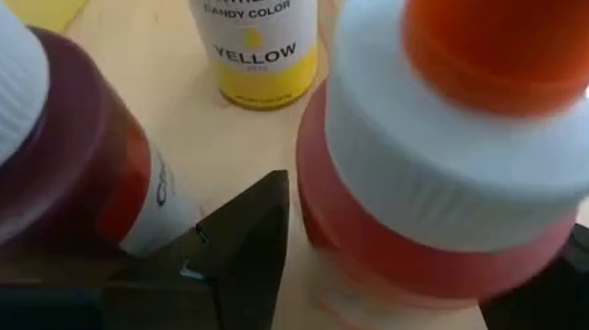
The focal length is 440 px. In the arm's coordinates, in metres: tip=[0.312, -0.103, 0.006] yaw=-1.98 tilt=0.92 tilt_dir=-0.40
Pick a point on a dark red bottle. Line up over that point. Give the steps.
Dark red bottle: at (15, 149)
Where the gripper would land: (378, 193)
Gap right in the picture ≈ -0.043 m
Gap up in the picture ≈ -0.021 m, after correcting for the viewing angle (in raw pixels, the point is above the landing spot)
Picture right, in the arm's axes = (cos(yaw), sin(yaw)) = (cos(-1.98), sin(-1.98)) = (-0.398, -0.917)
Picture up, in the arm's axes = (-sin(yaw), cos(yaw)) = (0.917, -0.398)
Move = gap right * picture right + gap up * picture up = -0.043 * (-0.398, -0.917) + (-0.021) * (0.917, -0.398) = (-0.002, 0.048) m
New position = tip + move = (0.312, -0.103) + (-0.002, 0.048) = (0.310, -0.055) m
Distance to move = sqrt((-0.002)^2 + 0.048^2) = 0.048 m
Lined up already (within 0.02 m)? 0.048 >= 0.02, so no
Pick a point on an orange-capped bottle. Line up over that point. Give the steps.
Orange-capped bottle: at (499, 95)
Where the gripper would land: (378, 193)
Gap right in the picture ≈ 0.006 m
Gap up in the picture ≈ -0.018 m, after correcting for the viewing angle (in raw pixels, the point is above the landing spot)
Picture right, in the arm's axes = (cos(yaw), sin(yaw)) = (cos(-1.98), sin(-1.98)) = (-0.398, -0.917)
Picture up, in the arm's axes = (-sin(yaw), cos(yaw)) = (0.917, -0.398)
Move = gap right * picture right + gap up * picture up = 0.006 * (-0.398, -0.917) + (-0.018) * (0.917, -0.398) = (-0.019, 0.002) m
New position = tip + move = (0.312, -0.103) + (-0.019, 0.002) = (0.293, -0.101) m
Distance to move = sqrt((-0.019)^2 + 0.002^2) = 0.019 m
Lined up already (within 0.02 m)? 0.019 < 0.02, so yes
